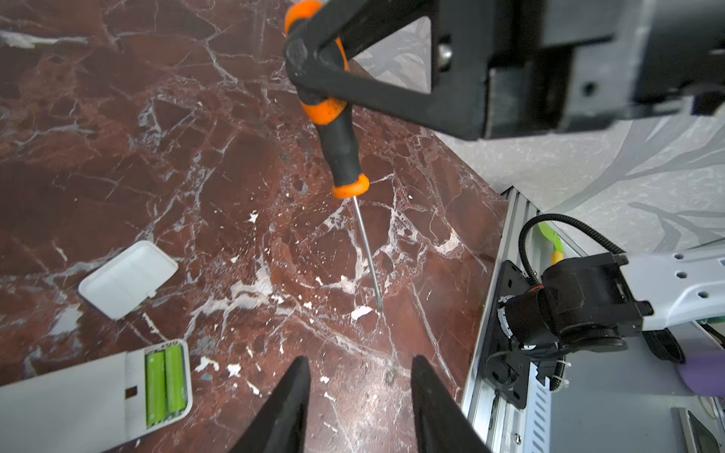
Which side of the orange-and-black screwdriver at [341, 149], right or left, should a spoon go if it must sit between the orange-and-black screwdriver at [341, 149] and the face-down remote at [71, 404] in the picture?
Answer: Left
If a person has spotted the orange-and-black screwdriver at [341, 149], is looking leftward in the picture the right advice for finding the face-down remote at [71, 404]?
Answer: Yes
